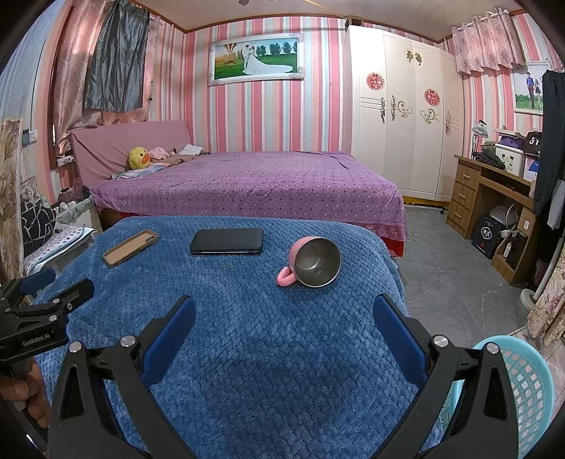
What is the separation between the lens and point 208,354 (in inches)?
8.66

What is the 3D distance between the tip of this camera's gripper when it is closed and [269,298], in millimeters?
196

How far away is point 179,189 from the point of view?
3.592 ft

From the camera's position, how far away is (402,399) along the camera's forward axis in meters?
0.151

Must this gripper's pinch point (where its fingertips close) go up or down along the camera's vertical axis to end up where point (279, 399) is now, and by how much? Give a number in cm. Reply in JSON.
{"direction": "down", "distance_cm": 13.3}

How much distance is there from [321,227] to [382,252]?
0.152m

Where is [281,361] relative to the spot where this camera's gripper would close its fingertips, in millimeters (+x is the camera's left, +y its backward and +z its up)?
(3, -87, -110)

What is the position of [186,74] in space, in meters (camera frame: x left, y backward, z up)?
(1.433, -2.358, 2.328)

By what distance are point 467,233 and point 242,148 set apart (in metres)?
2.901

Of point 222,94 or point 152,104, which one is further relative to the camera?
point 222,94

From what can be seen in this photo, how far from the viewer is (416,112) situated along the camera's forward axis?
1853 millimetres

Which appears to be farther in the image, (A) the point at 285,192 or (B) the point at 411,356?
(A) the point at 285,192

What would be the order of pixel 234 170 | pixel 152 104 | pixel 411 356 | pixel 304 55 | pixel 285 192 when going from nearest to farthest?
1. pixel 411 356
2. pixel 285 192
3. pixel 234 170
4. pixel 152 104
5. pixel 304 55

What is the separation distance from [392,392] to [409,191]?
8.493 feet

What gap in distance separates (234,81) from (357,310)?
10.311ft

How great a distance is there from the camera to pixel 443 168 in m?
2.058

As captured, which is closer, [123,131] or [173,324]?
[173,324]

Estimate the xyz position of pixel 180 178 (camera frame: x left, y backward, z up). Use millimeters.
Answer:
(627, -1202, 326)

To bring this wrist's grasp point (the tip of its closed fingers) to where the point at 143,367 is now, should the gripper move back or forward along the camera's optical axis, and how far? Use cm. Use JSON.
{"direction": "back", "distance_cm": 7.7}

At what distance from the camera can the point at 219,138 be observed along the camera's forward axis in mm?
2797

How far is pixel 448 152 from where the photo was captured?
1.962 m

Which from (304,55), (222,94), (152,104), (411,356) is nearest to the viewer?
(411,356)

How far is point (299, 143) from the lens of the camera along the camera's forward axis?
2.747 metres

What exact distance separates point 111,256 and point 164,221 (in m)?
0.185

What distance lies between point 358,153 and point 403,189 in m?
0.691

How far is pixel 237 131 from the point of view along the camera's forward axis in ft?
8.986

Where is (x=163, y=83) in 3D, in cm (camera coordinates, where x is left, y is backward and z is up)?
(156.7, -203.4, 195.3)
